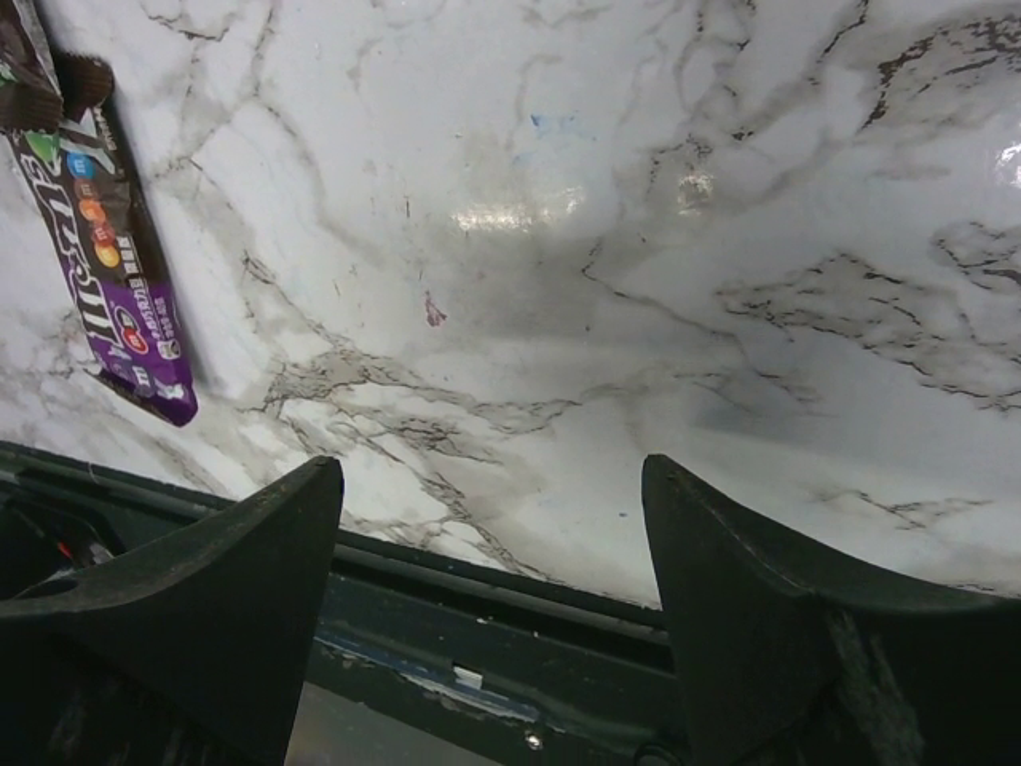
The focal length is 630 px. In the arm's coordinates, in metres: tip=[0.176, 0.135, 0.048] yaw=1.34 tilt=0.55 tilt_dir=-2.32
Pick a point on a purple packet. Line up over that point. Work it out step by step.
Purple packet: pixel (80, 171)
Going straight down, the gripper lands at: (554, 390)
Gap right in the picture ≈ -0.161 m
Gap up in the picture ≈ 0.046 m
Picture right, in the arm's axes = (cos(yaw), sin(yaw)) = (cos(1.34), sin(1.34)) = (0.229, 0.973)
Picture up, in the arm's axes = (-sin(yaw), cos(yaw)) = (-0.973, 0.229)
Move = gap right * picture right + gap up * picture up = -0.161 * (0.229, 0.973) + 0.046 * (-0.973, 0.229) = (-0.082, -0.146) m
Goal = tip + move = (0.176, 0.135) + (-0.082, -0.146) = (0.094, -0.011) m
Distance to move = sqrt((-0.082)^2 + (-0.146)^2) = 0.167 m
Lined up to begin with (within 0.02 m)? 0.167 >= 0.02, so no
